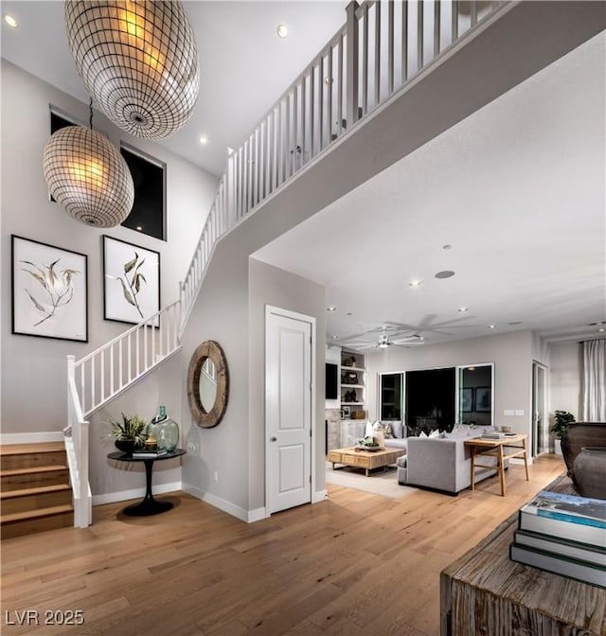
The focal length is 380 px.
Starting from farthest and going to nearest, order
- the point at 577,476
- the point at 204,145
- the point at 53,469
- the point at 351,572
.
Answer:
the point at 204,145
the point at 53,469
the point at 351,572
the point at 577,476

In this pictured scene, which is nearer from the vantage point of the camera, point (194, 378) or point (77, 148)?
point (77, 148)

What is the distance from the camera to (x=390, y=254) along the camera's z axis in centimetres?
414

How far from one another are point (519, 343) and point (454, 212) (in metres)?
6.45

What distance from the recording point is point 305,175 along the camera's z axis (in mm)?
3418

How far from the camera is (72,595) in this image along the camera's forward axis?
265 cm

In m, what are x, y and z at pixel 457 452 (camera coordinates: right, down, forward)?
(2.16, 1.88, 5.34)

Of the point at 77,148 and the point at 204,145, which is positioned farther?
the point at 204,145

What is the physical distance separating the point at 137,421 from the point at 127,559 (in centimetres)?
172

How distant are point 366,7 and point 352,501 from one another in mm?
5063

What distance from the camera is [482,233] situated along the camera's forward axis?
11.9 ft

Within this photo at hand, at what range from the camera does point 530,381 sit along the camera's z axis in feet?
27.1

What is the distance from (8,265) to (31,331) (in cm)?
82

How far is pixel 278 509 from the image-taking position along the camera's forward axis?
4305 millimetres

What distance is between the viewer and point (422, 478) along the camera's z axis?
559 centimetres

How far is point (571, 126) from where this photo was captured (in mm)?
2246

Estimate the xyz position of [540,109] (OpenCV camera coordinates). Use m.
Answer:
(1.32, -1.16, 2.13)

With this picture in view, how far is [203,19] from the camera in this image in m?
4.39

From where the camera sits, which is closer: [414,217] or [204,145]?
[414,217]

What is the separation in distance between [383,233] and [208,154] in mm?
4393

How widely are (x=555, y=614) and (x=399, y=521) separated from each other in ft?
12.5

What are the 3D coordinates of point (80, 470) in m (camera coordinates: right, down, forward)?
(-2.27, 1.56, 3.90)

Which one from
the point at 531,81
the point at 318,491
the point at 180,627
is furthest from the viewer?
the point at 318,491
